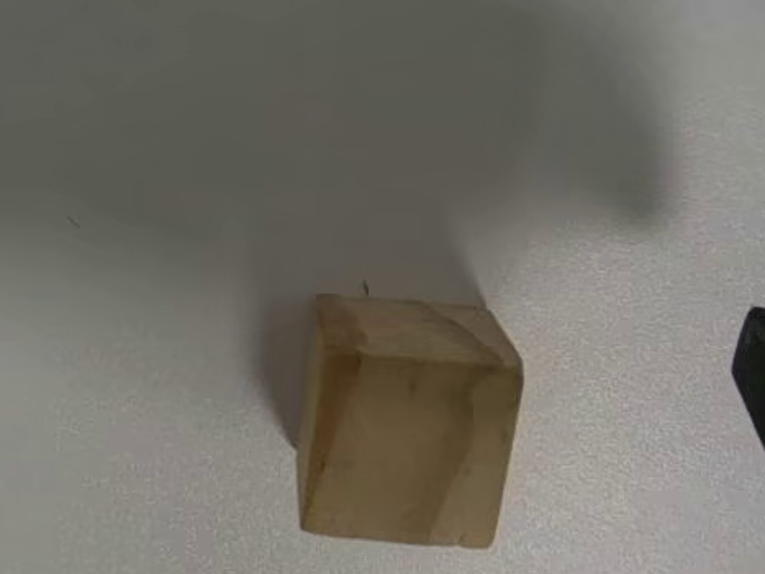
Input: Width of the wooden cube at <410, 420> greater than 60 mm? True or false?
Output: false
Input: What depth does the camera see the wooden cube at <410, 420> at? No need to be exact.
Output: The wooden cube at <410, 420> sits about 0.13 m away.
